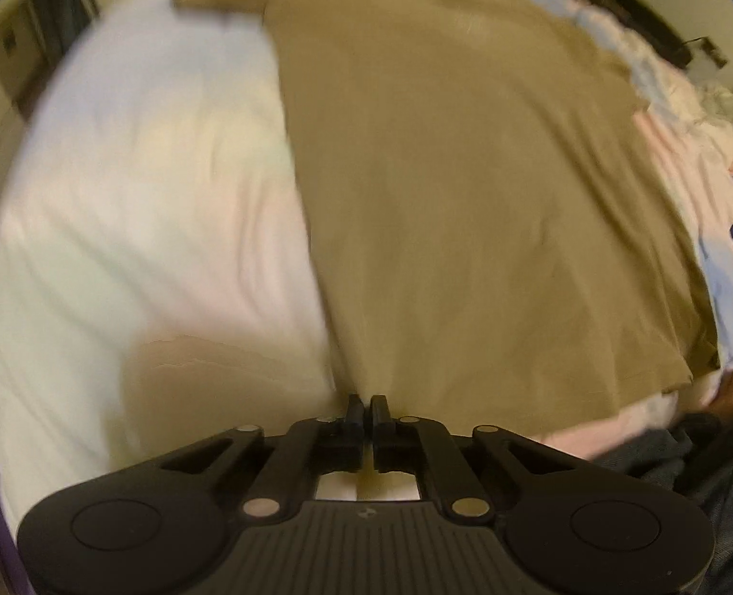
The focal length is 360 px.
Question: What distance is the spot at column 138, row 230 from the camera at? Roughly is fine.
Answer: ~8 in

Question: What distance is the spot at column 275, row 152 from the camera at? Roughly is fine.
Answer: ~9 in

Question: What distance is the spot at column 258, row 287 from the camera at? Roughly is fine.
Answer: ~8 in

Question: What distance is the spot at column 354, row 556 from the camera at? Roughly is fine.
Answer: ~2 in

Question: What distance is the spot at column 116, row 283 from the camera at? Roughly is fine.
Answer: ~7 in

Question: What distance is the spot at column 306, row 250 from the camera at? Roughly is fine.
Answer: ~8 in

